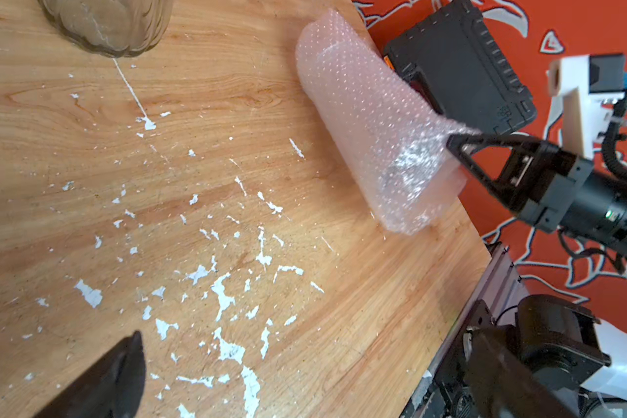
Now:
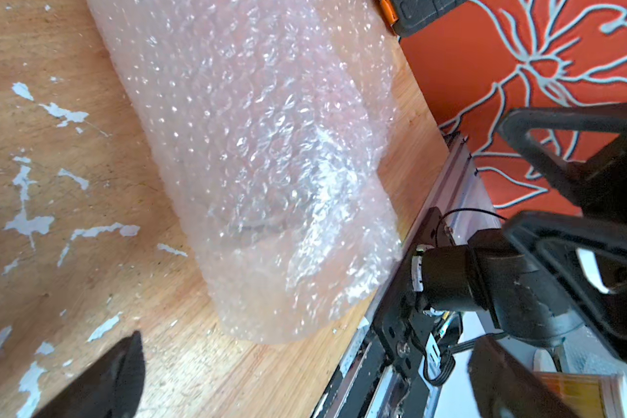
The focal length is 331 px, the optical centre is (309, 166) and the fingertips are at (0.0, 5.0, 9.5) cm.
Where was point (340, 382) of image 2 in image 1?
[412, 412]
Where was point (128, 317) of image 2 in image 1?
[299, 318]
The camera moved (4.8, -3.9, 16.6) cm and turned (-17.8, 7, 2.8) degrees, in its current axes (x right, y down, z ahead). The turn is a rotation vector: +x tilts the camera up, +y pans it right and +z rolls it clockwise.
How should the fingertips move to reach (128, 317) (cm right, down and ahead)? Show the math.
Match in image 1: (299, 318)
Lens distortion: small
With the camera's turn undone = (299, 318) rotated by (17.8, -7, -2.8) degrees = (265, 208)
Disparity in x = 265 - 128 = 137 px
Pixels from centre = 265 - 309 = -44 px
Depth = (focal length * move right - pixels from centre * move ahead) / disparity = (331 * 4.8 - (-44) * 16.6) / 137 = (1588.8 - (-730.4)) / 137 = 2319.2 / 137 = 16.9 cm
Right of the camera: about -9.3 cm
Down from the camera: about 7.2 cm
From the fingertips = (right, down, depth) - fingertips = (-9.3, 7.2, 16.9) - (0.0, 5.0, 9.5) = (-9.3, 2.2, 7.4) cm
If I closed now, would that point be between the fingertips? no
